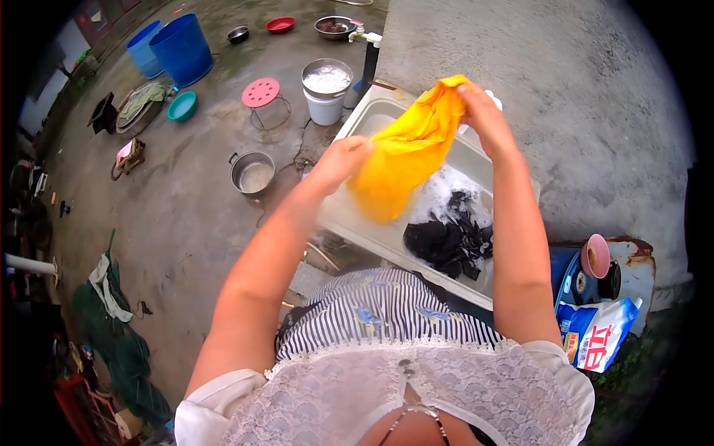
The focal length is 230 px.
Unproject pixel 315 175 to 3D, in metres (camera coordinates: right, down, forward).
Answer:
(-0.064, -0.076, 0.375)

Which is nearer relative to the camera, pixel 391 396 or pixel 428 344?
pixel 391 396

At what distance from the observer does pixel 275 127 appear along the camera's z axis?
1.826 m

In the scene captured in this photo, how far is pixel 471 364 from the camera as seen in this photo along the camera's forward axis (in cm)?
18.0

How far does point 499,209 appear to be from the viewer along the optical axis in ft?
1.010

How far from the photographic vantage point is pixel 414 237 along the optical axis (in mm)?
795

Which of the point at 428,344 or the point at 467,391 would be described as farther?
the point at 428,344

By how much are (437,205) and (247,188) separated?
55.54 inches

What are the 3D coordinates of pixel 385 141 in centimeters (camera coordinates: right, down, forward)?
(6.1, -14.9, 41.1)

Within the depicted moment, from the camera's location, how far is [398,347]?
0.216 metres

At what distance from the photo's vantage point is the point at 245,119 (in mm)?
1842

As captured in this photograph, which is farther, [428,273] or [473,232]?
[473,232]

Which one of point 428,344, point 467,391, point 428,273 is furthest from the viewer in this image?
point 428,273

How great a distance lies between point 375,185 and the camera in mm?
477

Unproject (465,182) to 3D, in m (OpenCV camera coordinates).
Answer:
(0.487, -0.167, 0.900)

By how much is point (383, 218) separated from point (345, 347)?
0.403 m

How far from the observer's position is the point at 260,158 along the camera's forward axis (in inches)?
66.35

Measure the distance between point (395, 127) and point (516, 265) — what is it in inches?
12.74

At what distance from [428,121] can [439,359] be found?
1.253 ft

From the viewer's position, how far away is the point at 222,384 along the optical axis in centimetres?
14.5

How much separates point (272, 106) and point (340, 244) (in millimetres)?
1465

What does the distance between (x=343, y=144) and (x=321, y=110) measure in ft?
4.823

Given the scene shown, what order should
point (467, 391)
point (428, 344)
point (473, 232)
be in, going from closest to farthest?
point (467, 391)
point (428, 344)
point (473, 232)
